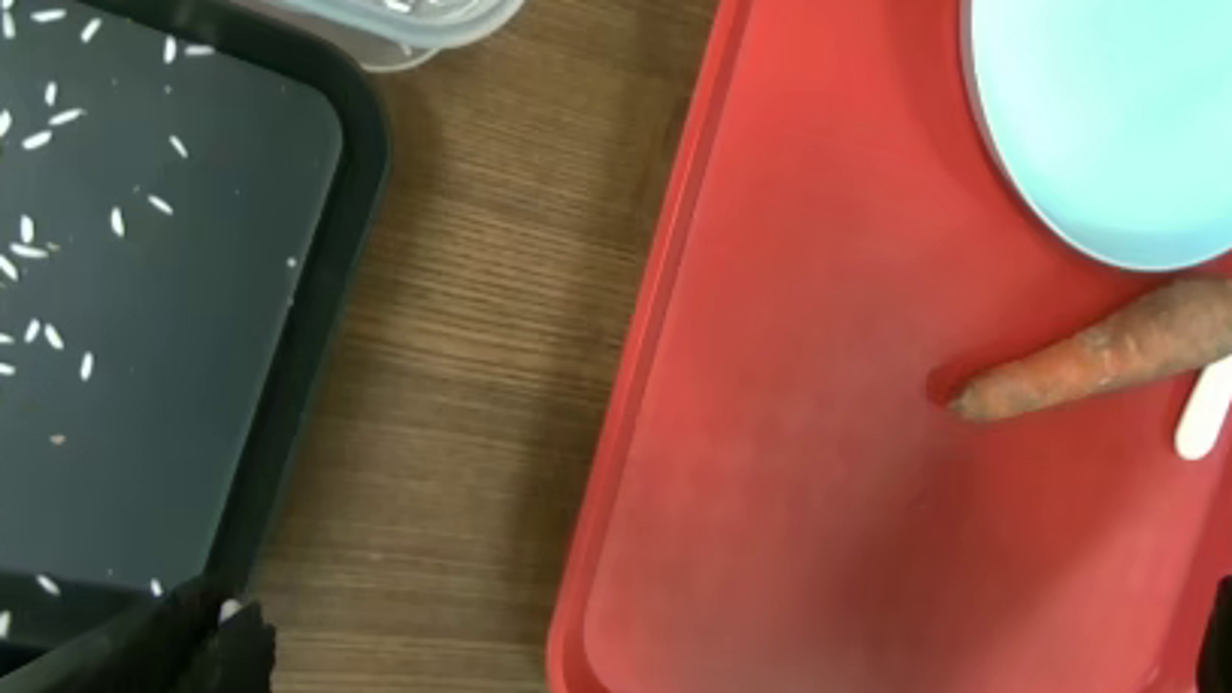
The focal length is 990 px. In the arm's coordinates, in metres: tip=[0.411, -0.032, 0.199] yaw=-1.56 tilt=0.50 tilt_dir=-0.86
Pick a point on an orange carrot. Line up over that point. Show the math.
Orange carrot: pixel (1172, 334)
Where the gripper would land: (455, 299)
Offset right in the picture ≈ 0.249 m
Offset up in the picture ≈ -0.023 m
Picture right, in the arm's axes = (cos(yaw), sin(yaw)) = (cos(-1.56), sin(-1.56)) = (0.011, -1.000)
Picture up, in the arm's axes = (-sin(yaw), cos(yaw)) = (1.000, 0.011)
Move = offset right × picture right + offset up × picture up = 0.249 × (0.011, -1.000) + (-0.023) × (1.000, 0.011) = (-0.020, -0.249) m
Target = tip + move = (0.411, -0.032) + (-0.020, -0.249) = (0.391, -0.281) m
Distance to move = √((-0.020)² + (-0.249)²) = 0.250 m
Lined up before the move (within 0.02 m)? 0.250 ≥ 0.02, so no
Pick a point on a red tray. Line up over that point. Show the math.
Red tray: pixel (885, 585)
Where the gripper would land: (455, 299)
Offset right in the picture ≈ 0.150 m
Offset up in the picture ≈ -0.116 m
Picture right, in the arm's axes = (cos(yaw), sin(yaw)) = (cos(-1.56), sin(-1.56)) = (0.011, -1.000)
Picture up, in the arm's axes = (-sin(yaw), cos(yaw)) = (1.000, 0.011)
Move = offset right × picture right + offset up × picture up = 0.150 × (0.011, -1.000) + (-0.116) × (1.000, 0.011) = (-0.114, -0.151) m
Target = tip + move = (0.411, -0.032) + (-0.114, -0.151) = (0.297, -0.183) m
Distance to move = √((-0.114)² + (-0.151)²) = 0.189 m
Lined up before the move (within 0.02 m)? 0.189 ≥ 0.02, so no
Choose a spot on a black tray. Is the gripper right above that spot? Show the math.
Black tray: pixel (164, 443)
Where the gripper would land: (455, 299)
Offset right in the picture ≈ -0.076 m
Offset up in the picture ≈ -0.034 m
Picture right, in the arm's axes = (cos(yaw), sin(yaw)) = (cos(-1.56), sin(-1.56)) = (0.011, -1.000)
Picture up, in the arm's axes = (-sin(yaw), cos(yaw)) = (1.000, 0.011)
Move = offset right × picture right + offset up × picture up = -0.076 × (0.011, -1.000) + (-0.034) × (1.000, 0.011) = (-0.035, 0.076) m
Target = tip + move = (0.411, -0.032) + (-0.035, 0.076) = (0.376, 0.044) m
Distance to move = √((-0.035)² + 0.076²) = 0.084 m
Lined up (within 0.02 m)? 0.084 ≥ 0.02, so no
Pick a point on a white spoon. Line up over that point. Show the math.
White spoon: pixel (1206, 413)
Where the gripper would land: (455, 299)
Offset right in the picture ≈ 0.296 m
Offset up in the picture ≈ -0.064 m
Picture right, in the arm's axes = (cos(yaw), sin(yaw)) = (cos(-1.56), sin(-1.56)) = (0.011, -1.000)
Picture up, in the arm's axes = (-sin(yaw), cos(yaw)) = (1.000, 0.011)
Move = offset right × picture right + offset up × picture up = 0.296 × (0.011, -1.000) + (-0.064) × (1.000, 0.011) = (-0.061, -0.297) m
Target = tip + move = (0.411, -0.032) + (-0.061, -0.297) = (0.350, -0.329) m
Distance to move = √((-0.061)² + (-0.297)²) = 0.303 m
Lined up before the move (within 0.02 m)? 0.303 ≥ 0.02, so no
